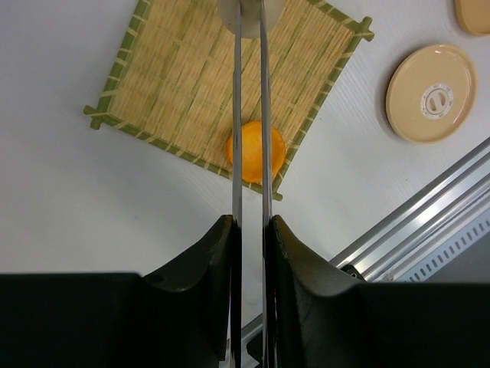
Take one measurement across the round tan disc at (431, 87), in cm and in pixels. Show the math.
Real size ≈ 11.4 cm
Edge pixels: (431, 46), (431, 142)
Apparent size = 142 - 46 = 96 px
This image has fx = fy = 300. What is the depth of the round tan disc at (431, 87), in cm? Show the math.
Depth = focal length · real size / apparent size = 300 · 11.4 / 96 = 35.6 cm
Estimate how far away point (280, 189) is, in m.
0.37
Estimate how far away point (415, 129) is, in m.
0.37
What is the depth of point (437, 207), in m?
0.42
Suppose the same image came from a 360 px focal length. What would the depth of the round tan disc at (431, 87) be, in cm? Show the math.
Depth = focal length · real size / apparent size = 360 · 11.4 / 96 = 42.8 cm
